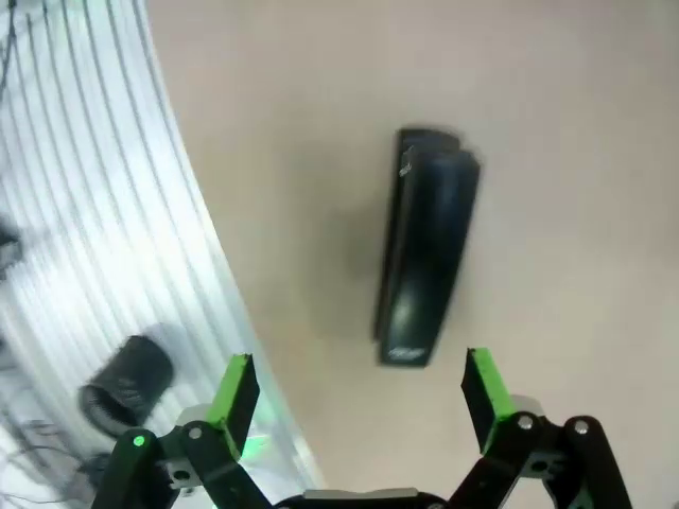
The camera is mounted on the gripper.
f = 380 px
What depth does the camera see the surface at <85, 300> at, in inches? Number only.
15.4
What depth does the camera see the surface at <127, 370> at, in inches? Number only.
14.1
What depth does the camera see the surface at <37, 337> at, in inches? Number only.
16.4
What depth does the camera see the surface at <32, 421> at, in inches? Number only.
17.2
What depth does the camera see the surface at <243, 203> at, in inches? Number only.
7.9
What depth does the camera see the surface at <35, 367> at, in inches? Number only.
17.2
